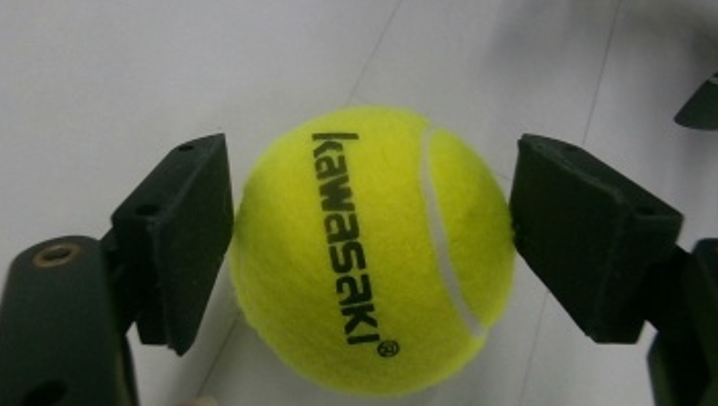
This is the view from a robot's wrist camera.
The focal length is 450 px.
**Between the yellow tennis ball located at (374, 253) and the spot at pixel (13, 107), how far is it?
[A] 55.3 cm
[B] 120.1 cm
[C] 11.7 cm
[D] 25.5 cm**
[C] 11.7 cm

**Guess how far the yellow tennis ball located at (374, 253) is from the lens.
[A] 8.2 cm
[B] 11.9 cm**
[A] 8.2 cm

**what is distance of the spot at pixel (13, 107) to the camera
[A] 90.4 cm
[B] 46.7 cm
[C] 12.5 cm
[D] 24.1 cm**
[C] 12.5 cm

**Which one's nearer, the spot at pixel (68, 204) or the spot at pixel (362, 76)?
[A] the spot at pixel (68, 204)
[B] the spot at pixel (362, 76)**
[A] the spot at pixel (68, 204)

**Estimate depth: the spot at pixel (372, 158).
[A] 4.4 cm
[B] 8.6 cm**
[B] 8.6 cm

